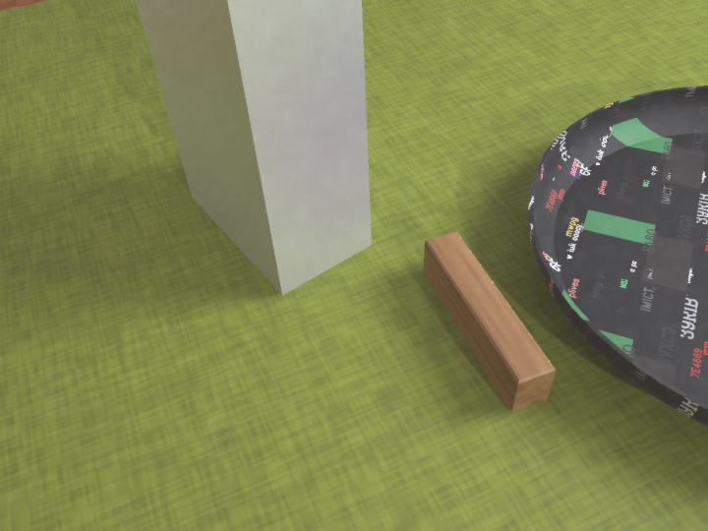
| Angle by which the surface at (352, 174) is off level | 90° |
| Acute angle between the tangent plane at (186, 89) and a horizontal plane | 90° |
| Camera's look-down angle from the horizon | 46° |
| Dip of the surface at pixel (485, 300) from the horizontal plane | 0° |
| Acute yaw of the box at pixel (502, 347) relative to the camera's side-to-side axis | 69° |
